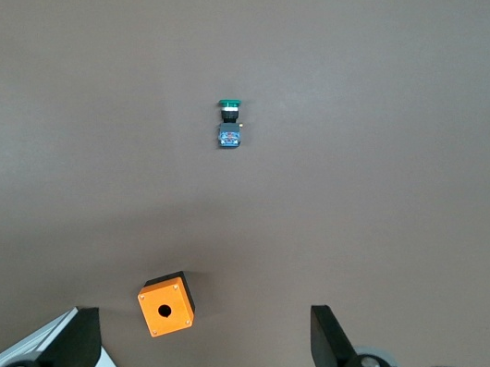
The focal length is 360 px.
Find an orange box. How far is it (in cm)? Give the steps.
Location: (165, 299)
Opposite edges: (142, 313), (190, 296)
Apparent size = sqrt((190 - 142)^2 + (313 - 296)^2) = 51 px
True size: about 8.4 cm
Depth = focal length * true size / apparent size = 360 * 8.4 / 51 = 59.3 cm
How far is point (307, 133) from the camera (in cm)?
62.3
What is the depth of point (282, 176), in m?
0.632
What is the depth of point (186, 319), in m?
0.601
